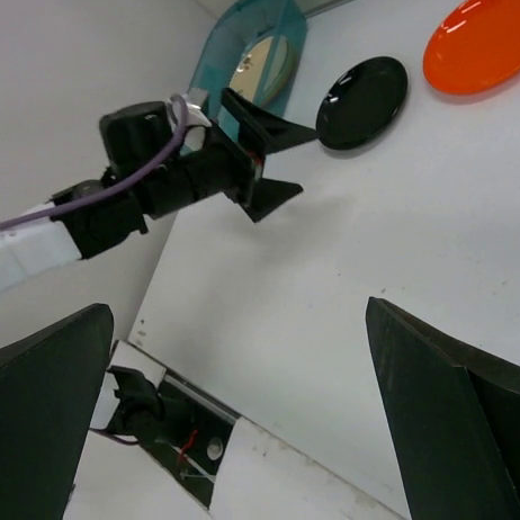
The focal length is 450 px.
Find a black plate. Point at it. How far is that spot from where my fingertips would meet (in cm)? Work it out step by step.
Where the fingertips would meet: at (238, 310), depth ≈ 14.9 cm
Black plate: at (366, 98), depth ≈ 63.4 cm
Forward = object depth - fingertip depth = 63.4 - 14.9 = 48.5 cm
Right of the fingertips ≈ 16.6 cm
Down from the fingertips ≈ -24.1 cm
Total distance = √(forward² + right² + down²) = √(48.5² + 16.6² + (-24.1)²) = 56.6 cm
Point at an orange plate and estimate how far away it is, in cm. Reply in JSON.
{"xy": [501, 27], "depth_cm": 51.6}
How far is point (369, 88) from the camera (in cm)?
63.8
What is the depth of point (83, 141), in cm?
83.3
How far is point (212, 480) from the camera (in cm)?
59.4
